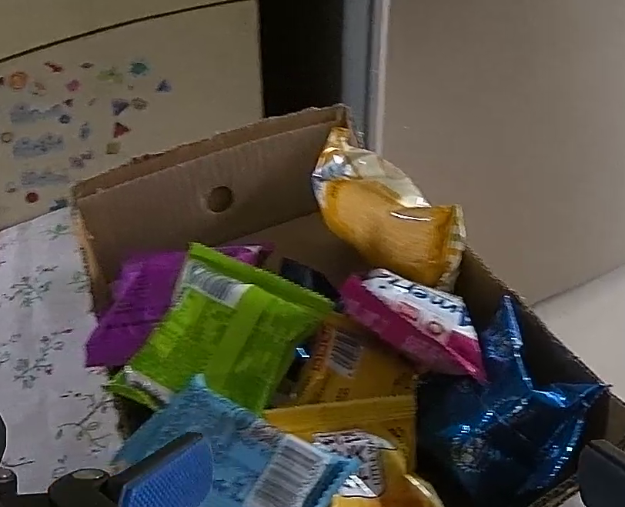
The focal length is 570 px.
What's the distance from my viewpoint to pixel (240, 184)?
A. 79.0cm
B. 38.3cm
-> B
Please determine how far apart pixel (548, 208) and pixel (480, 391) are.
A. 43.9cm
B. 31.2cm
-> A
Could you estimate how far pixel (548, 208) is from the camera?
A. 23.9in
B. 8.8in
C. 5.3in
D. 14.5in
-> A
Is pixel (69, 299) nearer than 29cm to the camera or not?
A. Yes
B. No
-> B
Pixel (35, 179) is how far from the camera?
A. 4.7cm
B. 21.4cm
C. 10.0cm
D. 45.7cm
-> D
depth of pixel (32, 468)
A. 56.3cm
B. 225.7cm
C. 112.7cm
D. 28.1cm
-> D
